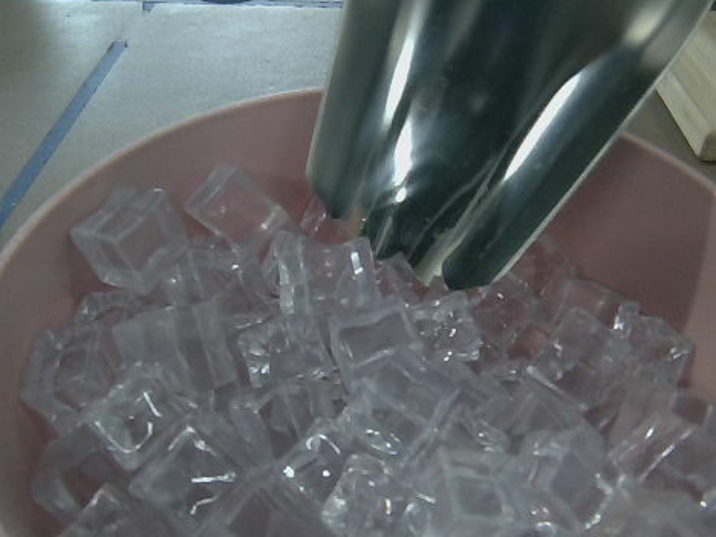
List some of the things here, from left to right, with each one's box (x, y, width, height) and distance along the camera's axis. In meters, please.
clear plastic ice cube: [31, 424, 96, 101], 0.172 m
clear plastic ice cube: [70, 187, 118, 108], 0.213 m
clear plastic ice cube: [83, 364, 110, 107], 0.183 m
clear plastic ice cube: [184, 165, 114, 90], 0.233 m
clear plastic ice cube: [237, 315, 98, 72], 0.208 m
clear plastic ice cube: [275, 233, 104, 81], 0.222 m

